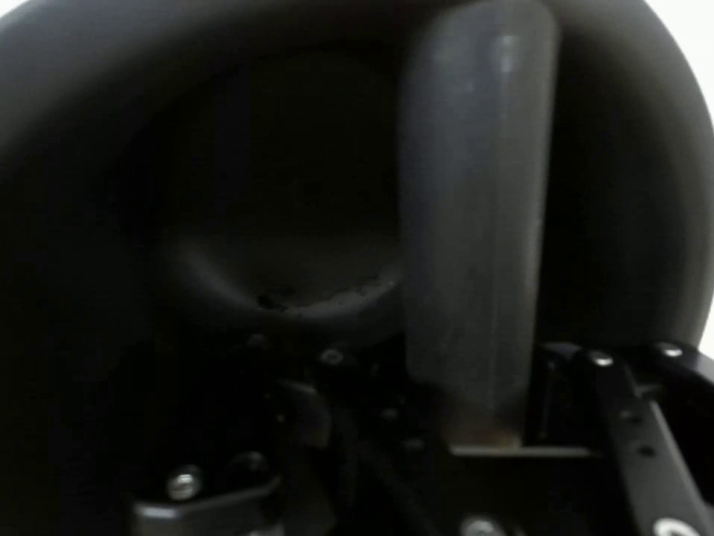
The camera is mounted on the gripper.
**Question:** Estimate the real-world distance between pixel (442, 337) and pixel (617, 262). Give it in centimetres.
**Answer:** 6.3 centimetres.

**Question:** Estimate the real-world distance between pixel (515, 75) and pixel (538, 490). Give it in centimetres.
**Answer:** 7.1 centimetres.

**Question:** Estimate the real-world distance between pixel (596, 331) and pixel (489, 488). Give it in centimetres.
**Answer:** 9.5 centimetres.

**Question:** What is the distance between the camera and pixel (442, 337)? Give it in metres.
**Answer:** 0.120 metres.

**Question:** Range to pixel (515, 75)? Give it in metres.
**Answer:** 0.099 metres.

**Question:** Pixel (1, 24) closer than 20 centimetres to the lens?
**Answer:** Yes.

